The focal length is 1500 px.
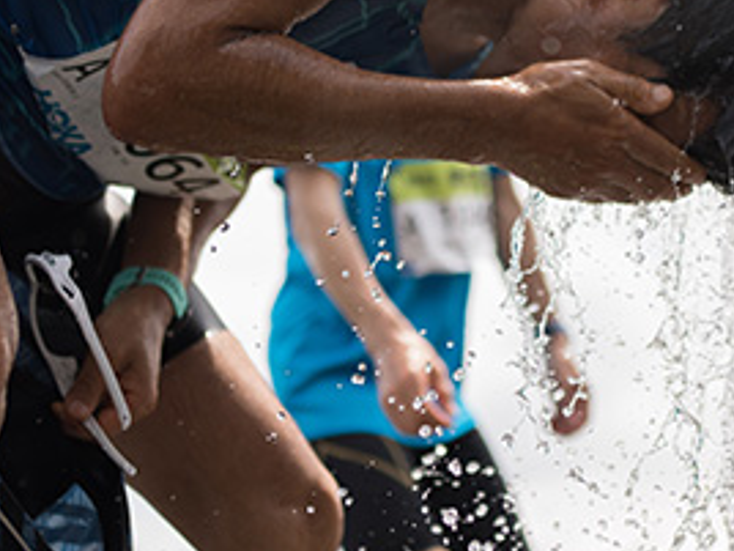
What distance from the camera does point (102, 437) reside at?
6.23ft

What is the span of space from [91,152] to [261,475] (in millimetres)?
517

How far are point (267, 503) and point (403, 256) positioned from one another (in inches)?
49.5

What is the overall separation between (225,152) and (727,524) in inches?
45.8

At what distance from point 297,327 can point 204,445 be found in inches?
46.3

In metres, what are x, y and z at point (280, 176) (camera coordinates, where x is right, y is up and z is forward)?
(-0.19, 0.22, 3.37)

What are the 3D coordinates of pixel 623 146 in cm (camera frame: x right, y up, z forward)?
(29, 14, 166)

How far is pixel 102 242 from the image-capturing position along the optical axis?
2.25 m

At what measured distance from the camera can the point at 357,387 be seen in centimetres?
318

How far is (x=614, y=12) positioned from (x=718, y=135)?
20 cm

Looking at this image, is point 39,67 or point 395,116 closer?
point 395,116

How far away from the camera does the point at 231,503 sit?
2.13 meters

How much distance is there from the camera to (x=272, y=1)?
1.56 m

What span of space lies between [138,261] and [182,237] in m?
0.08

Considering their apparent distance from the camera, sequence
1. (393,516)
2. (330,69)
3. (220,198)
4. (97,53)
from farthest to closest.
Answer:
1. (393,516)
2. (220,198)
3. (97,53)
4. (330,69)

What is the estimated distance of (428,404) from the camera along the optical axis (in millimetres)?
2816

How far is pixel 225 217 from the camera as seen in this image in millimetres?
2446

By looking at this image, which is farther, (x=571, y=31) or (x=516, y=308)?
(x=516, y=308)

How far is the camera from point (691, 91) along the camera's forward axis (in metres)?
1.78

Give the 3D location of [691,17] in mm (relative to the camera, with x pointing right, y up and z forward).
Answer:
(396, 315, 1794)

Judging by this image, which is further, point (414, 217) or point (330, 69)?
point (414, 217)

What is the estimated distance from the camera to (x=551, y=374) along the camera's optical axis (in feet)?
11.0

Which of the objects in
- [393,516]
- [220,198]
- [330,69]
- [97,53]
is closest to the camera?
[330,69]
